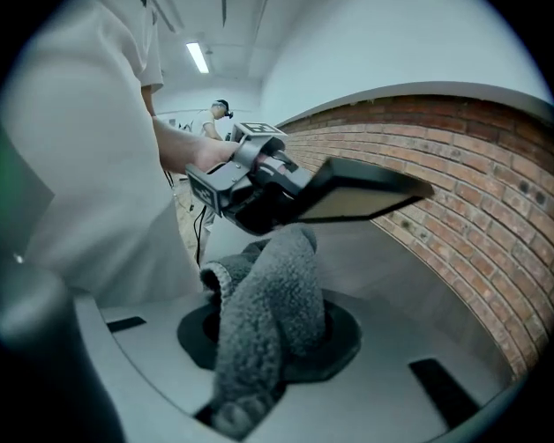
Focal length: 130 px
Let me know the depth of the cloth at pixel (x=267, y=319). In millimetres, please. 61
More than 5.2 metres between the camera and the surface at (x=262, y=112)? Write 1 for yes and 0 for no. 0
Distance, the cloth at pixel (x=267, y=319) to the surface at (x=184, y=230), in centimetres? 202.3
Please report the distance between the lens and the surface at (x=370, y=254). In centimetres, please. 43.5
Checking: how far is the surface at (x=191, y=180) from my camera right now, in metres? 0.142
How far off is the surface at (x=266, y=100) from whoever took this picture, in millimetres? 2304
